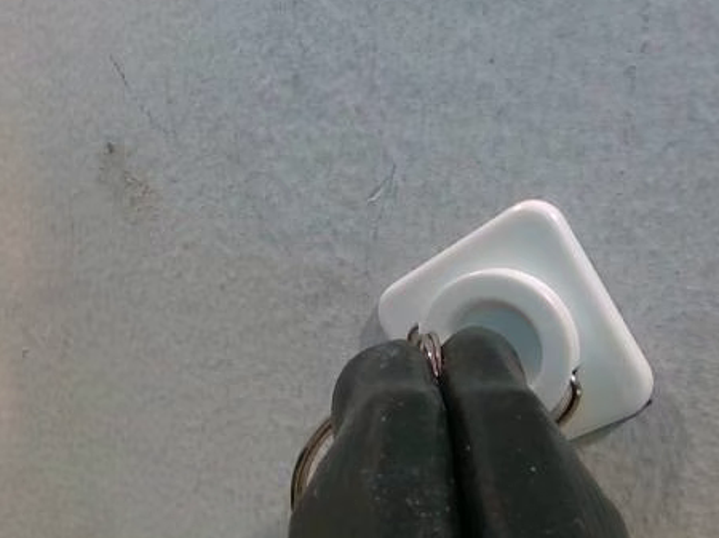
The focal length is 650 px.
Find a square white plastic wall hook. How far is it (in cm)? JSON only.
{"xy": [520, 278], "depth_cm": 11.0}
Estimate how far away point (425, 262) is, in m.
0.126
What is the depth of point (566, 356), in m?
0.108
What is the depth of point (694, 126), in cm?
10.0
